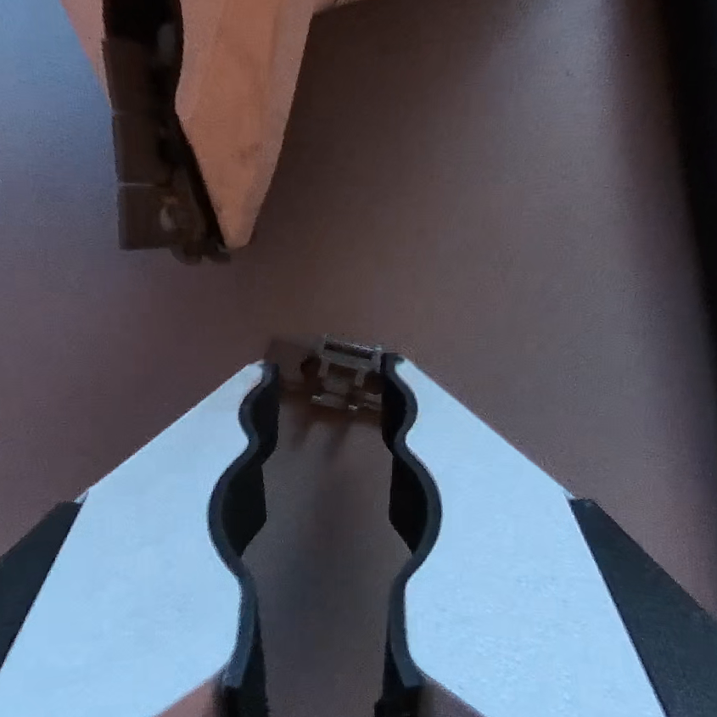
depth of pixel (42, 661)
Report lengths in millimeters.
Pixel (42, 661) sits about 68 mm away.

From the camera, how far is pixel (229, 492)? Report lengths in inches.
It's 3.7 in away.

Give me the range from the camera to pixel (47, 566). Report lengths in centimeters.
That's 8.1 cm.

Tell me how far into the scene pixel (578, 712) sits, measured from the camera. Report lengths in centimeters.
Roughly 6.5 cm.

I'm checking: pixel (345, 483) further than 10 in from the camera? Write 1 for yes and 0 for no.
0

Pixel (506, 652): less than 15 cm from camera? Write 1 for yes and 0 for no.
1

